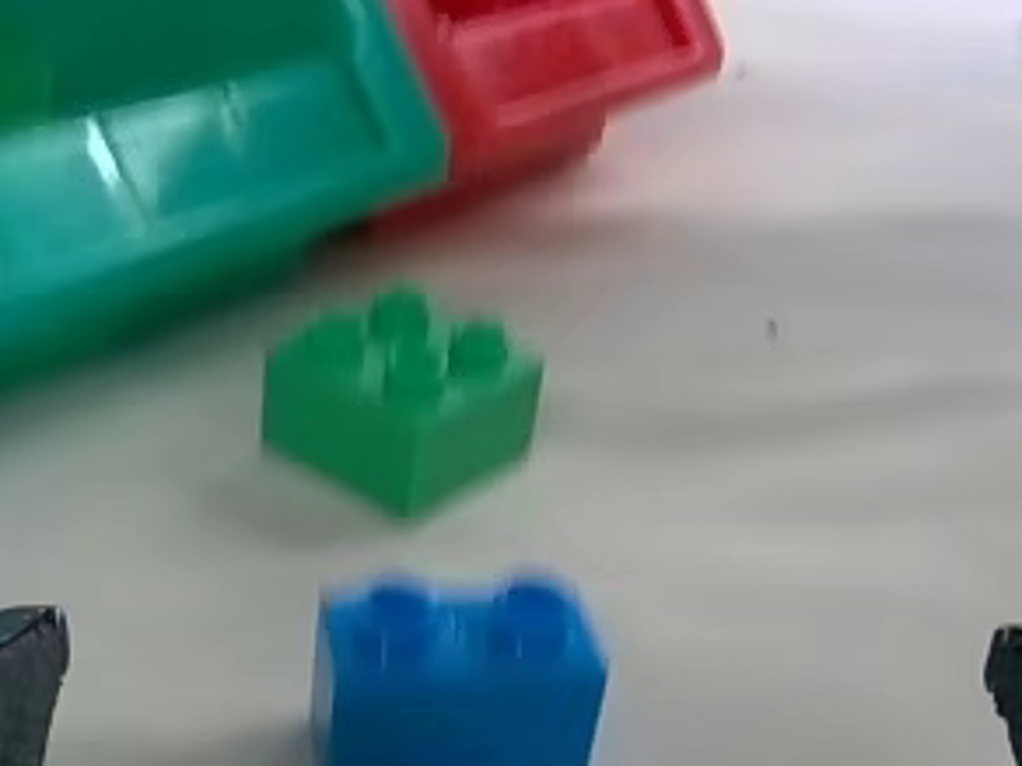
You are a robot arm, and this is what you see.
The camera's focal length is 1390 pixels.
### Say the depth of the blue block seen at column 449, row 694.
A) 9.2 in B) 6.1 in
B

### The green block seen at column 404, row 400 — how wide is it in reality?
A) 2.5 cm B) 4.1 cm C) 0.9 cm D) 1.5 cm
B

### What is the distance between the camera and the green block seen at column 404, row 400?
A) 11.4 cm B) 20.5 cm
B

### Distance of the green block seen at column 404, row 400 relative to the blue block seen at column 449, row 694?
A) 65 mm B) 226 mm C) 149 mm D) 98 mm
A

